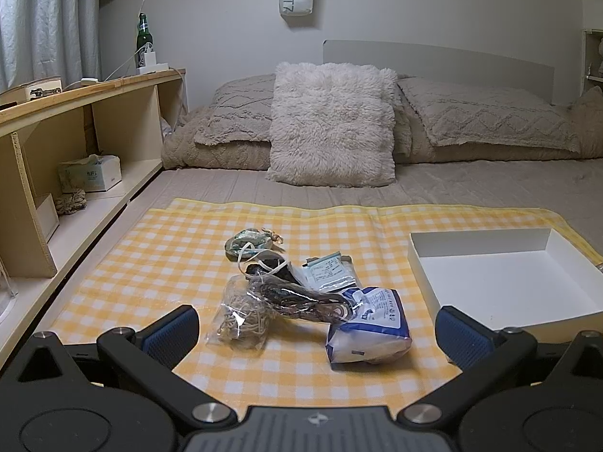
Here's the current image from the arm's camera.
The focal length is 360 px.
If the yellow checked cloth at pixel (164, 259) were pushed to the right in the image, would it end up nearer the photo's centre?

yes

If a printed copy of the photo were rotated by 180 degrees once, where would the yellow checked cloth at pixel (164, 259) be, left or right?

right

